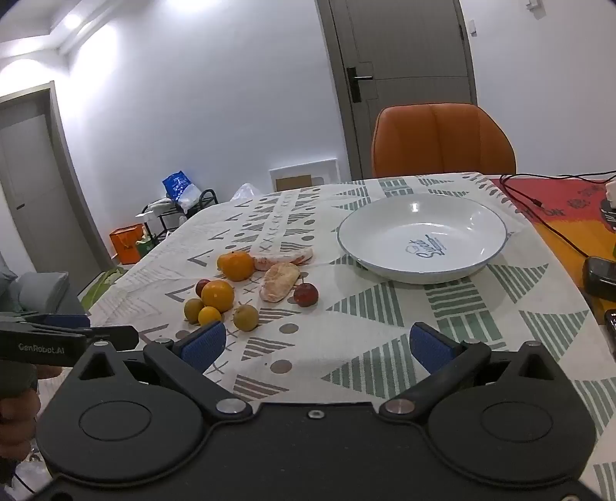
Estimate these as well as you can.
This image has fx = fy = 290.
Which vertical edge of the picture, right or left, is nearest to the white plate at (x=422, y=237)?
A. right B. left
Answer: A.
One statement says the white plate at (x=422, y=237) is right of the image centre; another says it is left. Which should be rejected, the first or the second?
A. the first B. the second
Answer: B.
